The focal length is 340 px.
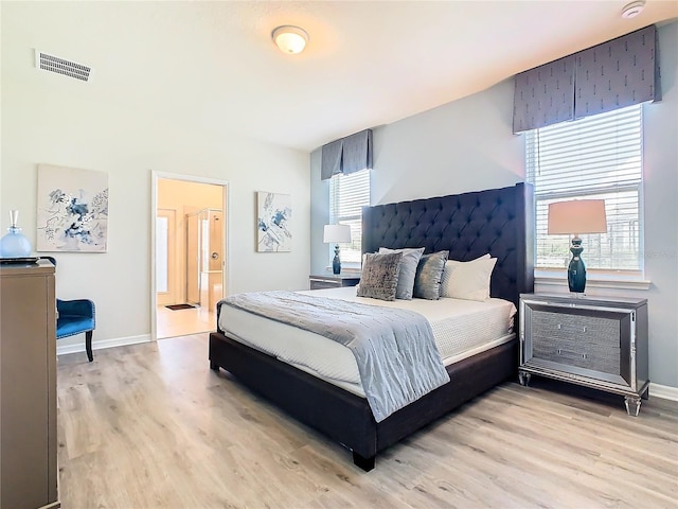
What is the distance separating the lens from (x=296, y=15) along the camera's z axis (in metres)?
2.29

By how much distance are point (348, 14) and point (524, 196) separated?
1996 millimetres

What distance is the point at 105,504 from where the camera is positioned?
4.73ft

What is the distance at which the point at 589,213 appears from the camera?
7.81 feet

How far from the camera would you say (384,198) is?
4.40 metres

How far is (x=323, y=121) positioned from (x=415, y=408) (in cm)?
342

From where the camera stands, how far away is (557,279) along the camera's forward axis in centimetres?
292

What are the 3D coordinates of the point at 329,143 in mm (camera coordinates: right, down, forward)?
(-131, -1614, 5020)

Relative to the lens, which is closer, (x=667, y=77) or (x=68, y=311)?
(x=667, y=77)

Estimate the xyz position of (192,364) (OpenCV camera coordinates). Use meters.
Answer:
(-1.38, 1.03, 3.24)

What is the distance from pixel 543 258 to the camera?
3047 mm

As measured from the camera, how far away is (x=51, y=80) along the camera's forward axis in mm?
3184

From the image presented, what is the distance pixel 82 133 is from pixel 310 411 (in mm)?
3708

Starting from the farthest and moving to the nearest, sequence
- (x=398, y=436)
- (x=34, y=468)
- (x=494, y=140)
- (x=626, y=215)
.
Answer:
(x=494, y=140)
(x=626, y=215)
(x=398, y=436)
(x=34, y=468)

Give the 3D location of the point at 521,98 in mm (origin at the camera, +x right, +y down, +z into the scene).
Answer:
(1607, -1374, 3027)

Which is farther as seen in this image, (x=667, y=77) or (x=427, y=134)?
(x=427, y=134)

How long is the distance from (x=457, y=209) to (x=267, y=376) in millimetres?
2403

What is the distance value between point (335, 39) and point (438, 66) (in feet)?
3.05

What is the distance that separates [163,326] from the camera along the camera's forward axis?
4.95 m

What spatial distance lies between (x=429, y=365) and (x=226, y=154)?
3.90 m

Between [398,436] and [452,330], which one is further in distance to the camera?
[452,330]

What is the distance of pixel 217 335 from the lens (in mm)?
3010

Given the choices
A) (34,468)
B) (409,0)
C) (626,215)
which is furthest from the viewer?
(626,215)
